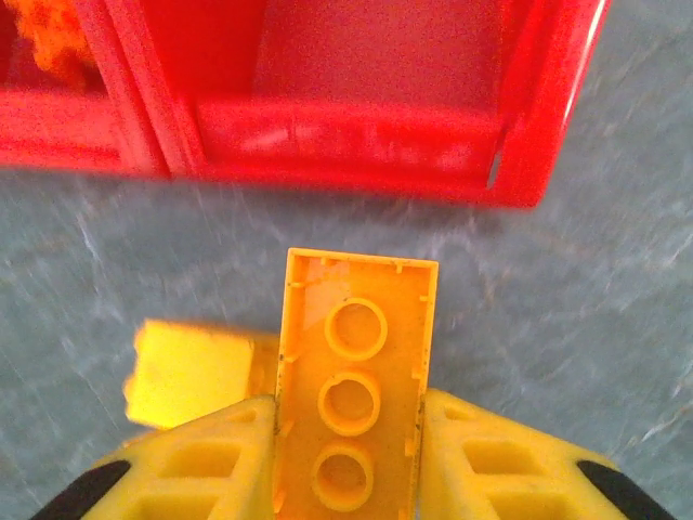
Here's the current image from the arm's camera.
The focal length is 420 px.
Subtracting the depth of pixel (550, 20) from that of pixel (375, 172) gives three centimetres.
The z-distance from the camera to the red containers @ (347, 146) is thirteen centimetres.
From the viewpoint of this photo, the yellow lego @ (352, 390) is nine centimetres away.
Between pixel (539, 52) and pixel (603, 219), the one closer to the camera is pixel (539, 52).
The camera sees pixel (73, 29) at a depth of sixteen centimetres.
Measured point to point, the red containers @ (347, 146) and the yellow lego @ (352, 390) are seven centimetres apart.
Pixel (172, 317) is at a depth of seventeen centimetres.
